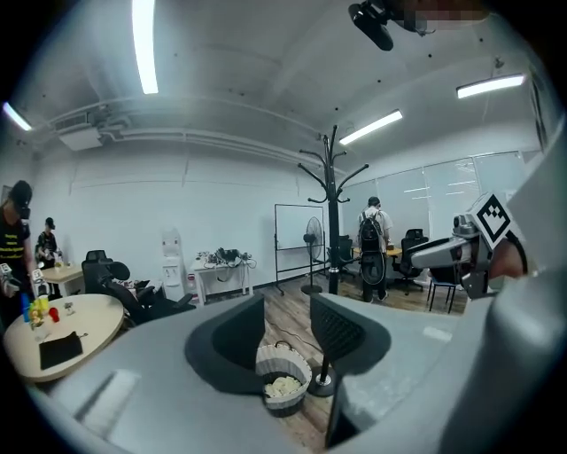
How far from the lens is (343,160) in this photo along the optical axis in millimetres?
3387

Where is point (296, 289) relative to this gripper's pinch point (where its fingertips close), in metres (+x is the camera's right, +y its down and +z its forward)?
(0.223, 1.129, 2.402)

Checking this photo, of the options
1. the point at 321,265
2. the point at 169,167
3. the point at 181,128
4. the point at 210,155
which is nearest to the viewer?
the point at 181,128

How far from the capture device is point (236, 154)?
7.910 ft

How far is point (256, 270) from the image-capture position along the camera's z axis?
8.476 ft

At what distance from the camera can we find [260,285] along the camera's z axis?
8.568 ft

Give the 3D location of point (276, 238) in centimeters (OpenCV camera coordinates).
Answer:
(-14.9, 17.0, 251.6)

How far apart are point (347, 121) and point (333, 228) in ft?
10.620

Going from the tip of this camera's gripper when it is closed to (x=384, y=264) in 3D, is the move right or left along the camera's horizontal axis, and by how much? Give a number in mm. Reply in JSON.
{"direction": "right", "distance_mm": 1469}

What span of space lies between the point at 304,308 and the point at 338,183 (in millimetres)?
3351

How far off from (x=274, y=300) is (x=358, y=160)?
378.4 centimetres

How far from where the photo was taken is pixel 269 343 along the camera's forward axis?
1.157 m

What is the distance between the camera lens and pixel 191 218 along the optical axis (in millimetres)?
1993

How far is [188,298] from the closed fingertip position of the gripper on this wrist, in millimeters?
1336

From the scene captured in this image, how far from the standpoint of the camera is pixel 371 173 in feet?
9.043

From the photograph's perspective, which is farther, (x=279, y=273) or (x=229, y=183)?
(x=279, y=273)

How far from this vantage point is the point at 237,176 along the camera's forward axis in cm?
242.2

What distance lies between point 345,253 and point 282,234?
173.4cm

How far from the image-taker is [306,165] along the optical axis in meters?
2.840

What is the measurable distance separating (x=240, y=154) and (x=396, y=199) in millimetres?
3415

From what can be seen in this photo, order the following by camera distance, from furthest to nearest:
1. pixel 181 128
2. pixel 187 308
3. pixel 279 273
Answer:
1. pixel 279 273
2. pixel 181 128
3. pixel 187 308

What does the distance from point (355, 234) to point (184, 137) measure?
412.2 centimetres

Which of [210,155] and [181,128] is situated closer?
[181,128]

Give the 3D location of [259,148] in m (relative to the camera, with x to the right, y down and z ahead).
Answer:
(-0.463, -1.480, 2.176)

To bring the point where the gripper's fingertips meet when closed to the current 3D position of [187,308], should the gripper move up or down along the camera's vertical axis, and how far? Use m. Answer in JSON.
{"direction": "down", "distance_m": 0.720}

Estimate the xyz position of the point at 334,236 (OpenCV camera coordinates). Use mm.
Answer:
(255, 32, 660)

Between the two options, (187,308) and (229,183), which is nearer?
(187,308)
